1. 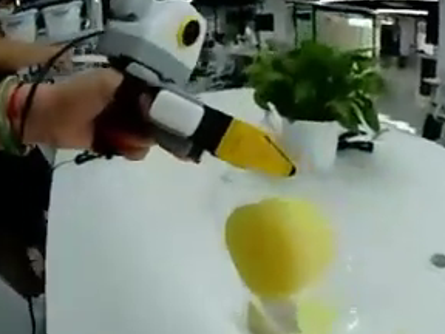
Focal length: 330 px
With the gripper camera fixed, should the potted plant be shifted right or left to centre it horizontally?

Left

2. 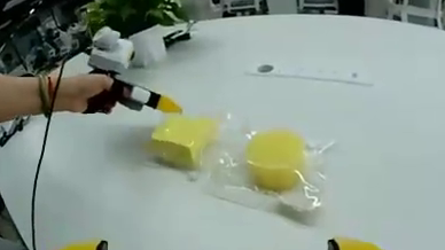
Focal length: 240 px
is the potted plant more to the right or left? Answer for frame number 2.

Left

